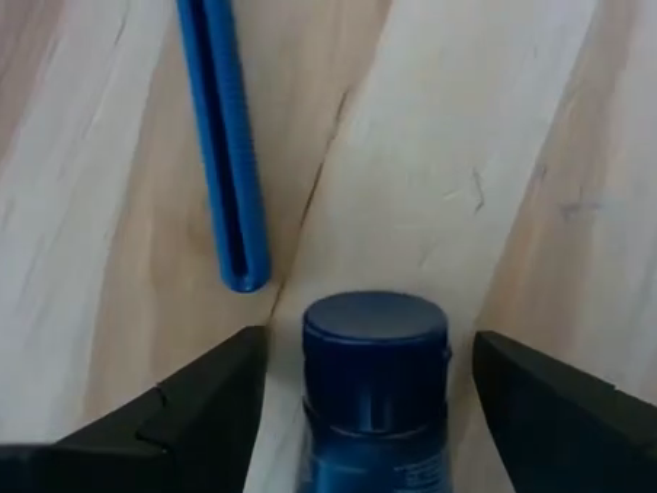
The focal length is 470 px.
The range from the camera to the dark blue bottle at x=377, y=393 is 8.7cm.
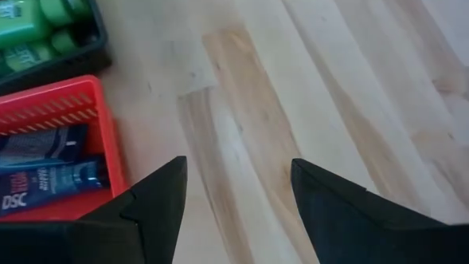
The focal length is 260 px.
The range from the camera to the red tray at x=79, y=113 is 21.0cm.
